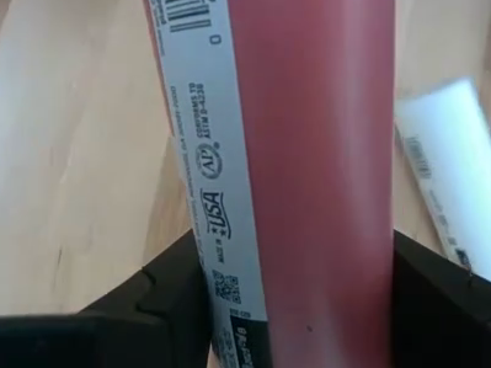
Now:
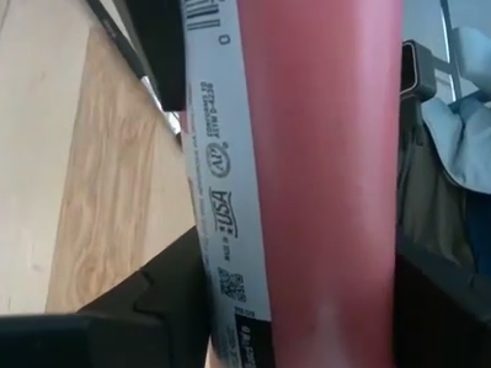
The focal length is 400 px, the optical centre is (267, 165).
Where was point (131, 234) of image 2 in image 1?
hidden
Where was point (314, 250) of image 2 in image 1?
moved
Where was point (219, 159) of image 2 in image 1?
moved
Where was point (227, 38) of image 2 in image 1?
moved
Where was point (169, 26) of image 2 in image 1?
moved
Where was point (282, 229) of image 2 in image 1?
moved
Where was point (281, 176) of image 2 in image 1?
moved
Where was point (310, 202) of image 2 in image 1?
moved
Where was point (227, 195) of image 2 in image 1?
moved
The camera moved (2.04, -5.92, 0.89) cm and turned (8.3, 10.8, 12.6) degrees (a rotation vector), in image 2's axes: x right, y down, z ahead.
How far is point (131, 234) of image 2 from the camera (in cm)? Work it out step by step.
Match in image 1: hidden, so can't triangulate
Depth ≈ 22.4 cm
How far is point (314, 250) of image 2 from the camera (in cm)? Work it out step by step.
Match in image 1: it moved, so can't triangulate
Depth ≈ 6.8 cm
